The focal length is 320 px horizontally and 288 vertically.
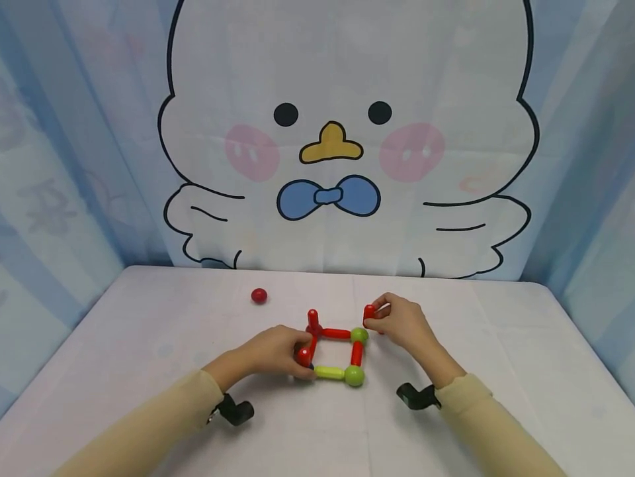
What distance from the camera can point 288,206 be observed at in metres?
0.66

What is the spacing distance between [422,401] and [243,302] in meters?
0.40

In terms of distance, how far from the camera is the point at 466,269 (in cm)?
74.9

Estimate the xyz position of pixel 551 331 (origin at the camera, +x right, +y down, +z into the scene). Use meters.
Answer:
(0.454, 0.199, 0.642)

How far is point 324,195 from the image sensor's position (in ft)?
2.20

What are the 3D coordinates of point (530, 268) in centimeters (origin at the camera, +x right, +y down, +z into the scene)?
(49.6, 7.6, 77.0)

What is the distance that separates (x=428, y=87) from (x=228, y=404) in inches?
24.12

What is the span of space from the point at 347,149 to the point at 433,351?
40.6cm

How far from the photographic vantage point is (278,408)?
0.51 metres

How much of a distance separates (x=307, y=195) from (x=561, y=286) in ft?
1.96

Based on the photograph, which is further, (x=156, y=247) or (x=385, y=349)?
(x=156, y=247)

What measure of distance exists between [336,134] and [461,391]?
19.09 inches

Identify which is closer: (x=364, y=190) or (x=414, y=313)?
(x=414, y=313)

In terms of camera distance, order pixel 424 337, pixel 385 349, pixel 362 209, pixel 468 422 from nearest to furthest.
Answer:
pixel 468 422, pixel 424 337, pixel 385 349, pixel 362 209

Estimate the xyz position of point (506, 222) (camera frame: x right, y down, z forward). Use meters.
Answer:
(0.375, -0.036, 0.655)

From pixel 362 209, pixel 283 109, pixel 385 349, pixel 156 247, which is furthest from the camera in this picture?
pixel 156 247

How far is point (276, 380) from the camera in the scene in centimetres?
55.7

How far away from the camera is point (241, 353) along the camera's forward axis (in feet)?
1.53

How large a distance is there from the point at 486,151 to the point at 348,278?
39.5 cm

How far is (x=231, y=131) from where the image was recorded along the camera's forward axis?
58.1 centimetres

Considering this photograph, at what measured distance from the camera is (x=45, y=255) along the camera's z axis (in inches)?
21.95

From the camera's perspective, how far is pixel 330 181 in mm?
653
